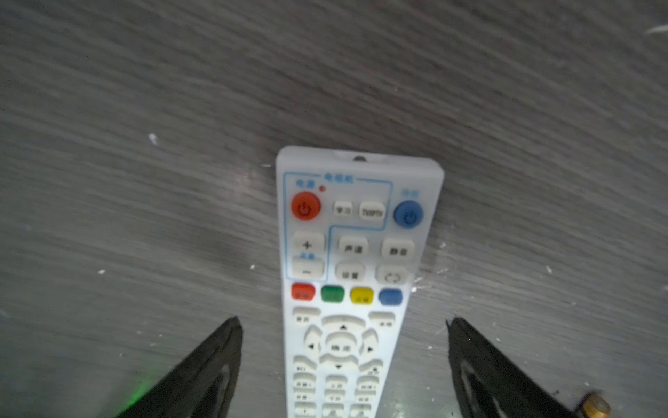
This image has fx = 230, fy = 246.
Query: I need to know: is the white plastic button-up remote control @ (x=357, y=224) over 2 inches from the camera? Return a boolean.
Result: True
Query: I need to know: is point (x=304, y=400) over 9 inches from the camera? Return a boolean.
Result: False
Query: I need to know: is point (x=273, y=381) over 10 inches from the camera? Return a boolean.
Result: False
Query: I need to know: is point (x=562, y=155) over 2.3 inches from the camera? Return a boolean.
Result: True
